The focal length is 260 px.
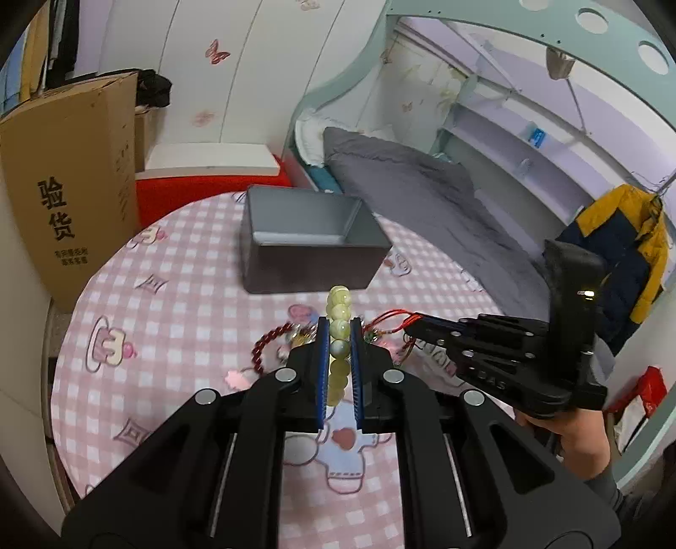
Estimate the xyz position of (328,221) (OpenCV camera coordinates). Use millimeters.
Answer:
(-14, -49, 329)

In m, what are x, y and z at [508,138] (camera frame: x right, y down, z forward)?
(1.089, -0.789, 1.301)

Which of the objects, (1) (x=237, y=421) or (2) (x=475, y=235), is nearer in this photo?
(1) (x=237, y=421)

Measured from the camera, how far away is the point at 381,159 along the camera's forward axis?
49.69 inches

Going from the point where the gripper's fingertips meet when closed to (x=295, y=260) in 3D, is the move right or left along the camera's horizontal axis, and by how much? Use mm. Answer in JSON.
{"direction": "left", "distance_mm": 39}

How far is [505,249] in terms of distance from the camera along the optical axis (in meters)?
1.059

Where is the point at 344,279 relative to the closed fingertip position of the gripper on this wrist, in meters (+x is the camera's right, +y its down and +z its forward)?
(0.006, -0.014, 0.144)

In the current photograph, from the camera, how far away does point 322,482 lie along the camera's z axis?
0.137m

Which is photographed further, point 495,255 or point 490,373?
point 495,255

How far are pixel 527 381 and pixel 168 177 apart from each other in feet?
3.988

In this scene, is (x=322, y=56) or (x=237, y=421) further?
(x=322, y=56)

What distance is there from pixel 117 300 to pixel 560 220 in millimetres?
1751

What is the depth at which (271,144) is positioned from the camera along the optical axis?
52.46 inches

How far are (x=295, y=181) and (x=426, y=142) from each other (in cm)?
112.6

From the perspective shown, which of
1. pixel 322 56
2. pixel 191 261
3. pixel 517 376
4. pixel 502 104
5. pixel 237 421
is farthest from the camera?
pixel 502 104

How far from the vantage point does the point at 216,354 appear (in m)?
0.186

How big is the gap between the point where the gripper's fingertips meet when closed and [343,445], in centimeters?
11.3

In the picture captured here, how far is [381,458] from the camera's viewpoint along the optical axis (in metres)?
0.163

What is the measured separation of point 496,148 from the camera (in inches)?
54.88

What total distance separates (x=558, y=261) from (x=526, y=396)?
87 mm

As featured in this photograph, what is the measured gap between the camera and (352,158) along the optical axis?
1.159 meters

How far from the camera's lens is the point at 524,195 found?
4.237 feet

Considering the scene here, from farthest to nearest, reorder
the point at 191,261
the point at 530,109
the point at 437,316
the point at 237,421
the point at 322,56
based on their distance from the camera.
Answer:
the point at 530,109 > the point at 322,56 > the point at 437,316 > the point at 191,261 > the point at 237,421

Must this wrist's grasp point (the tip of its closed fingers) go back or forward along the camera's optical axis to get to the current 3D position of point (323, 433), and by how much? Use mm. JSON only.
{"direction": "forward", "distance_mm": 37}

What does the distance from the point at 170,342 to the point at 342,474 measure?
0.559 ft

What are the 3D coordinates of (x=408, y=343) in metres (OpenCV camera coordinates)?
(0.068, 0.082, 0.243)

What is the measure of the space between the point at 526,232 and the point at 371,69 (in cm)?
134.0
